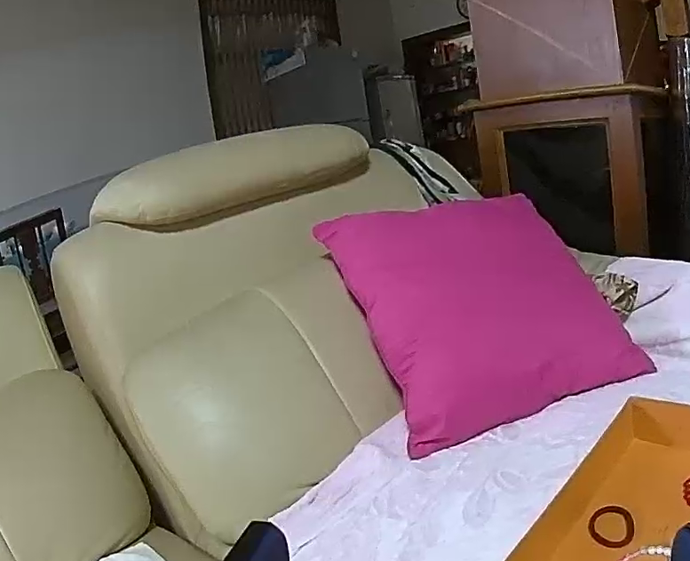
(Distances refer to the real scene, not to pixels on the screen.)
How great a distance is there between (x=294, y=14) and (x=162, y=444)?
5065mm

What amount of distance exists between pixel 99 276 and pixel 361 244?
0.399 metres

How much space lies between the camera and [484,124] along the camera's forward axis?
1.305 metres

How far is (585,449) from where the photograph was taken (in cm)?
57.9

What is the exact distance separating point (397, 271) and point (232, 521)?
0.397 meters

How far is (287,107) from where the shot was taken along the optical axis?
472.1cm

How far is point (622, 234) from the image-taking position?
1133mm

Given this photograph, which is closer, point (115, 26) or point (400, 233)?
point (400, 233)

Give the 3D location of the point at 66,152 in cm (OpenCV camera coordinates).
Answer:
(-214.7, -103.2, 369.3)

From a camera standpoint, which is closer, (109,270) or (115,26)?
(109,270)

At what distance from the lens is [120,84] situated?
3931 mm

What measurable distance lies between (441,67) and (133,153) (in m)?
3.008

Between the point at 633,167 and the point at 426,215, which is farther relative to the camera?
the point at 633,167

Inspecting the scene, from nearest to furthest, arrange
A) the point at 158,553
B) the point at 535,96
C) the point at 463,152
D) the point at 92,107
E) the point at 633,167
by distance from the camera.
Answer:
the point at 158,553, the point at 633,167, the point at 535,96, the point at 92,107, the point at 463,152

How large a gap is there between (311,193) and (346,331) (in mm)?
317

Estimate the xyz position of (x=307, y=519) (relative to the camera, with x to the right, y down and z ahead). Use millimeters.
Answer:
(-54, 281, 611)

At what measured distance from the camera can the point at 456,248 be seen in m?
0.772

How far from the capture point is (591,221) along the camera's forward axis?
118.3cm

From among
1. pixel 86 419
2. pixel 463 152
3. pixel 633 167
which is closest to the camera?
pixel 86 419

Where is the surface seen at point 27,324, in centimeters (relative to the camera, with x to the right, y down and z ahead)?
(-53.0, 4.4, 79.0)

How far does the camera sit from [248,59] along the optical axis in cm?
465.8

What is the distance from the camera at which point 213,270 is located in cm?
82.6

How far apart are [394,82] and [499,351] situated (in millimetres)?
4869
